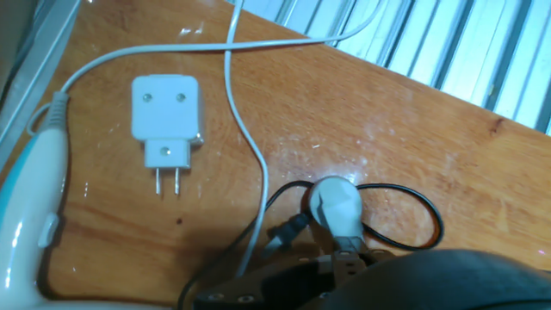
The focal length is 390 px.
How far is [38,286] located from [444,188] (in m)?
0.30

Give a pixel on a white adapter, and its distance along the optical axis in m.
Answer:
(166,116), 0.259 m

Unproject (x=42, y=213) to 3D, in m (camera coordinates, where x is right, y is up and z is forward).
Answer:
(-0.161, -0.038, 0.263)

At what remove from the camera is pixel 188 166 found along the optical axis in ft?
0.86

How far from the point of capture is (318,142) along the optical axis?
305 mm

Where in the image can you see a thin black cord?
[418,195]

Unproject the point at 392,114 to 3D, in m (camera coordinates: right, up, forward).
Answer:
(0.088, 0.034, 0.309)

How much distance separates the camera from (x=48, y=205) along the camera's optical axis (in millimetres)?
268

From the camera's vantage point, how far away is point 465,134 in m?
0.31

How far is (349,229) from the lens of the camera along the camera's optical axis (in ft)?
0.81

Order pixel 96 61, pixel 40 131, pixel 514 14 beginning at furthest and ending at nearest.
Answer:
pixel 514 14 > pixel 96 61 > pixel 40 131

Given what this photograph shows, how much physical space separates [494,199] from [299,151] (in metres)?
0.15

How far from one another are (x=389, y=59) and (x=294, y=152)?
111 millimetres

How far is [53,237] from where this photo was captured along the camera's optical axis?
28.9 centimetres

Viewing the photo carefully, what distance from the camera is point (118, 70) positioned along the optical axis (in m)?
0.31

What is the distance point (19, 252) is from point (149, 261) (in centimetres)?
8.2

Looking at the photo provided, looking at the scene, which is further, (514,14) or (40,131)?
(514,14)

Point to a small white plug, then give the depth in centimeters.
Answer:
(335, 207), 24.8 centimeters

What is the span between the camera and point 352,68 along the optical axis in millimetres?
315
